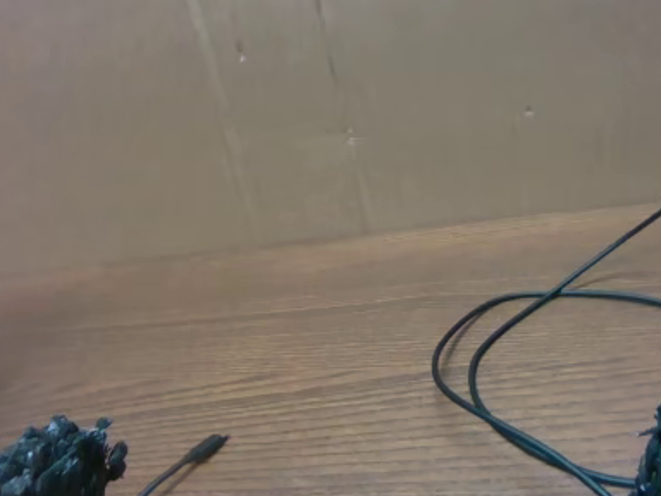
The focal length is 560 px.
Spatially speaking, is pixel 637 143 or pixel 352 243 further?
pixel 352 243

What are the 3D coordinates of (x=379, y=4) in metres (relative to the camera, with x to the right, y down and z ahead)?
(0.050, -0.244, 0.555)

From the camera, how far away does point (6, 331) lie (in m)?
0.665

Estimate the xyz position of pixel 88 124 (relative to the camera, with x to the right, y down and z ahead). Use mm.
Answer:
(-293, -151, 706)

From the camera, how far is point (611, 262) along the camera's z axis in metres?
0.474

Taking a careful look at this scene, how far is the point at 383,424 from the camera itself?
369 millimetres

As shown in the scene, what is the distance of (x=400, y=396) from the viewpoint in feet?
1.276

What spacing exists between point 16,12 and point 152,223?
282 mm

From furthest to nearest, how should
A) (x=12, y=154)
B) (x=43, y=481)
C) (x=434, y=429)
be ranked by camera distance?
(x=12, y=154) > (x=434, y=429) > (x=43, y=481)

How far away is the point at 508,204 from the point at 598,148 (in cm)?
10.7

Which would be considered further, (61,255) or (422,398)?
(61,255)

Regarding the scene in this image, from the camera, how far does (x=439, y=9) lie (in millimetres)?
540

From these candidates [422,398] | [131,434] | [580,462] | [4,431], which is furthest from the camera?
[4,431]

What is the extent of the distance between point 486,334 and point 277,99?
0.354 meters

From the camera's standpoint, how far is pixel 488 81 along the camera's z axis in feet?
1.824

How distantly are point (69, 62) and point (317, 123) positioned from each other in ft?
1.003

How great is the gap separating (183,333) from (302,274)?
0.446 ft

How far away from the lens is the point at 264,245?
27.98 inches

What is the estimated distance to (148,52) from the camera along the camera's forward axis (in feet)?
2.114

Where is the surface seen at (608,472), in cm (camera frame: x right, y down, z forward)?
(15.0, 12.1, 28.8)

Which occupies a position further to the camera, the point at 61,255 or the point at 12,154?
the point at 61,255

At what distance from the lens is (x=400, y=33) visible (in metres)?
0.561

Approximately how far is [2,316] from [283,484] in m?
0.526
